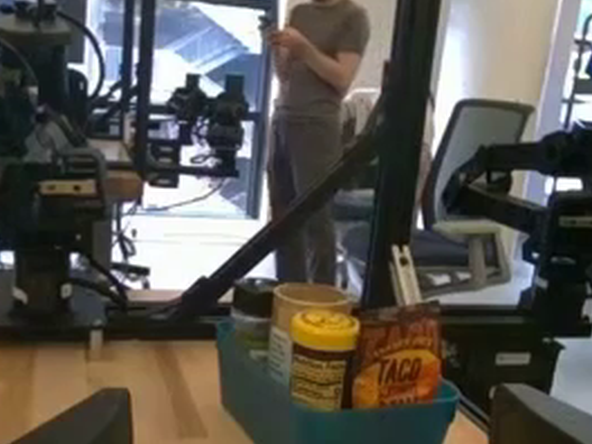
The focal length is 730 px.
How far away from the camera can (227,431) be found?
0.549 meters

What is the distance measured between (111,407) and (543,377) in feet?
2.785

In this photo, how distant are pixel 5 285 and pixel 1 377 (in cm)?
17.9

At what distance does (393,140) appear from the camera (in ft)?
2.496

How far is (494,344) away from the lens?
84.3 cm

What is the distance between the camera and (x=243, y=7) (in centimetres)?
469.6

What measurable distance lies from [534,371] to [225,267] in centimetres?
39.4

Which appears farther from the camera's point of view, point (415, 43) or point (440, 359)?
point (415, 43)

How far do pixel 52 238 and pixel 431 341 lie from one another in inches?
14.81

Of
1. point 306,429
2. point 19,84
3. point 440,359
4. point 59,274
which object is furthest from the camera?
point 59,274

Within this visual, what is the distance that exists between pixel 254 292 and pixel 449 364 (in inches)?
13.90

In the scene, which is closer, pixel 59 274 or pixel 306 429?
pixel 306 429

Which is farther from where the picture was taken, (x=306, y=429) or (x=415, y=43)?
(x=415, y=43)

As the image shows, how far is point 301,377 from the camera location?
479 mm

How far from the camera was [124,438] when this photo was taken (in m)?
0.093

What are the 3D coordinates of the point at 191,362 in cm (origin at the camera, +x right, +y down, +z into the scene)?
(-10.0, 13.4, 67.9)

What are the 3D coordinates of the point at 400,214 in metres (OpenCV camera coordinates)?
(0.109, -0.007, 0.780)

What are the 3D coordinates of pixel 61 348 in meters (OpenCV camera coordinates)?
(-0.227, 0.122, 0.683)

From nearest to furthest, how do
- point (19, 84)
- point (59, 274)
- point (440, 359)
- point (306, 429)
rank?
point (306, 429) → point (440, 359) → point (19, 84) → point (59, 274)

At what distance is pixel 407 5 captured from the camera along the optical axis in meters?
0.744

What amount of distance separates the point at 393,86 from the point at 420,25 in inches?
2.45

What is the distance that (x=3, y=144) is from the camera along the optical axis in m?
0.553

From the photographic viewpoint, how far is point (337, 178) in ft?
2.488
